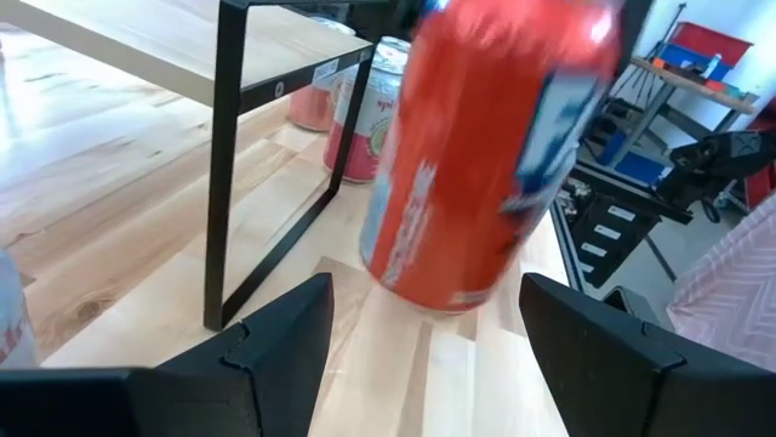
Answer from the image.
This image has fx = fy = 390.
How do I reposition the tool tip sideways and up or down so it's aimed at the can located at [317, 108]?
Correction is 10.2 centimetres left and 2.0 centimetres up.
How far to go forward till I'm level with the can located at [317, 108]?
Around 40.5 centimetres to go.
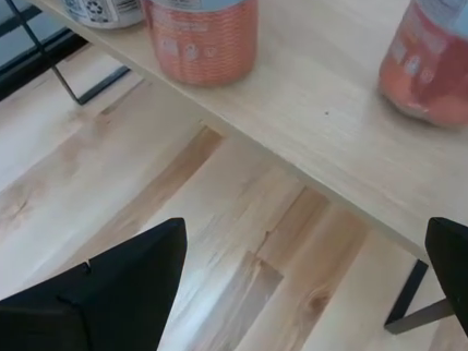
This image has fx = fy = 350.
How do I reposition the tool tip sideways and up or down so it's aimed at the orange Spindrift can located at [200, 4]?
Correction is 4.5 centimetres left and 7.1 centimetres up.
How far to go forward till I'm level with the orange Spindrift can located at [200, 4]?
Around 8.4 centimetres to go.
